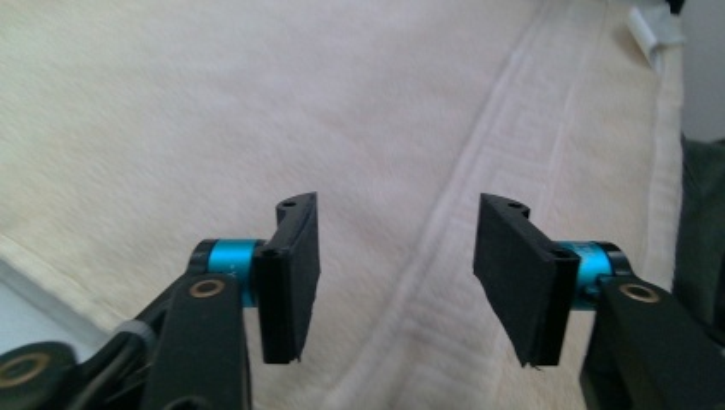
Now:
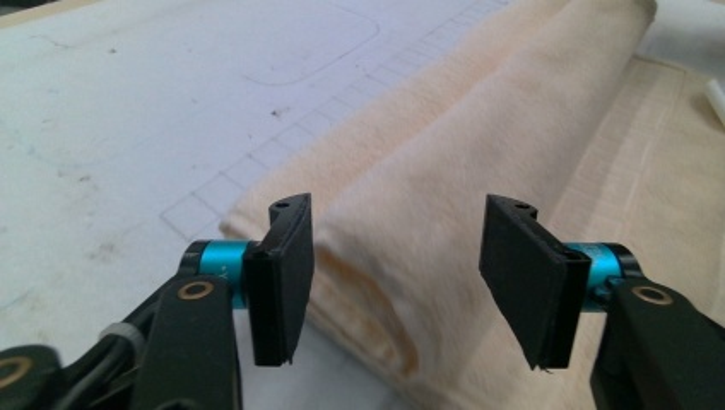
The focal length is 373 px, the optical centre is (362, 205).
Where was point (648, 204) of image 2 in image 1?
[574, 158]
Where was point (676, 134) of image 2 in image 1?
[600, 73]
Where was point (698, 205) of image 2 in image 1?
[624, 154]
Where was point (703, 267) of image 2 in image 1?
[631, 226]
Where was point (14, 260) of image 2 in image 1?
out of view
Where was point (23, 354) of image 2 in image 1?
on the gripper
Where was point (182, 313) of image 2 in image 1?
on the gripper
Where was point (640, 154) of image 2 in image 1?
[564, 101]
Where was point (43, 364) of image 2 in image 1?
on the gripper
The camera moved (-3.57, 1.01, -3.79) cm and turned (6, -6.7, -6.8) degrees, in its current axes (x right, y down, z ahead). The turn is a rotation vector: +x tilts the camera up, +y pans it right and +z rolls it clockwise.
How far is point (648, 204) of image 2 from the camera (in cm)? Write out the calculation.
Same point in image 1: (574, 158)
Lens distortion: small
With the camera's turn undone = (574, 158) rotated by (-6, 6.7, 6.8) degrees = (637, 225)
Disparity in y = 225 - 204 = 21 px
Pixels from centre = 225 - 205 = 20 px
Depth = (focal length · move down - pixels from centre · move ahead) / disparity = (373 · 1.01 - 20 · (-3.79)) / 21 = (376.73 - (-75.8)) / 21 = 452.53 / 21 = 21.5 cm
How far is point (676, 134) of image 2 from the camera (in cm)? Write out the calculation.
Same point in image 1: (600, 73)
Lens distortion: small
With the camera's turn undone = (600, 73) rotated by (-6, 6.7, 6.8) degrees = (671, 139)
Disparity in x = 671 - 676 = -5 px, too small to triangulate
Estimated depth ≈ 26.1 cm
